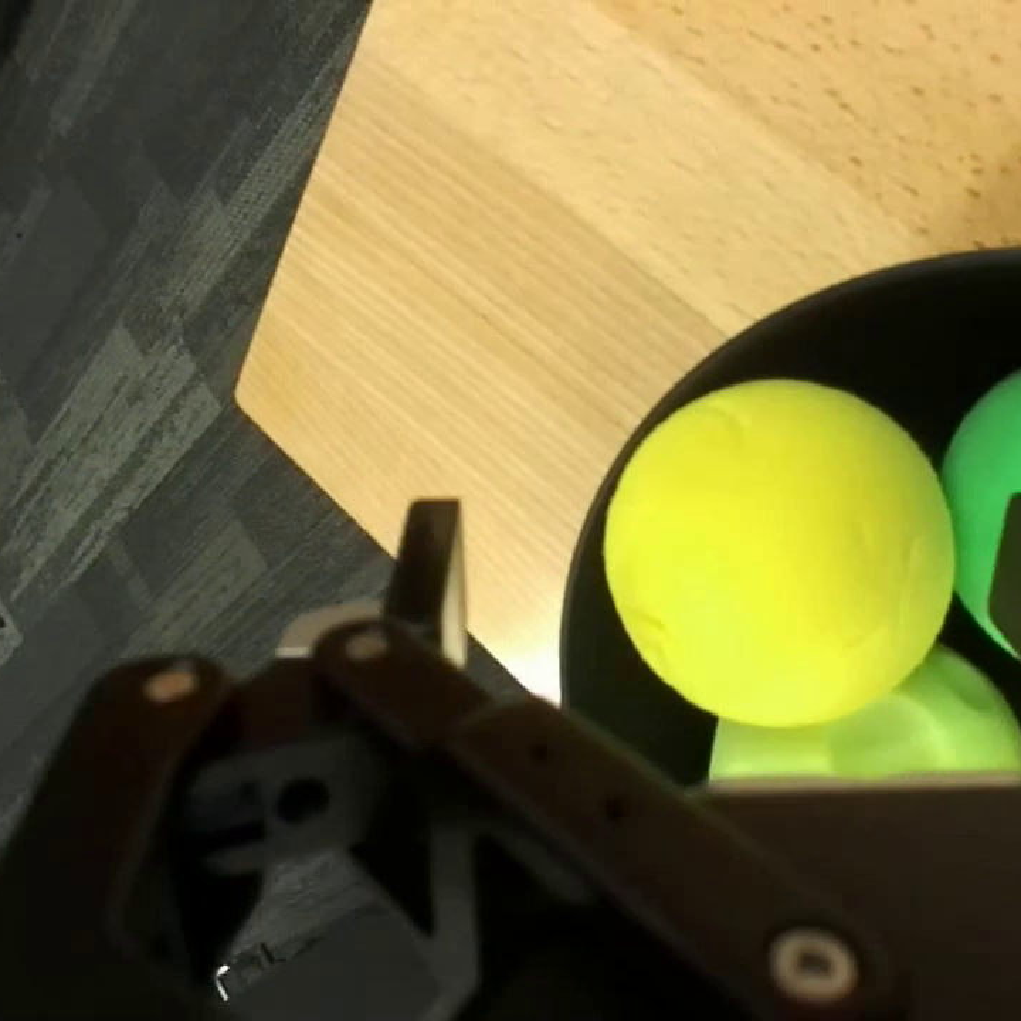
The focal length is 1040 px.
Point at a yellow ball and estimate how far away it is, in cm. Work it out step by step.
Pixel: (774, 540)
Opposite edges: (604, 553), (952, 553)
Apparent size = 952 - 604 = 348 px
True size: about 5.7 cm
Depth = focal length * true size / apparent size = 1040 * 5.7 / 348 = 17.0 cm
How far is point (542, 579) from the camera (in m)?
0.290
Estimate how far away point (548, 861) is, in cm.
8.4
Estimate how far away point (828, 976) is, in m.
0.070
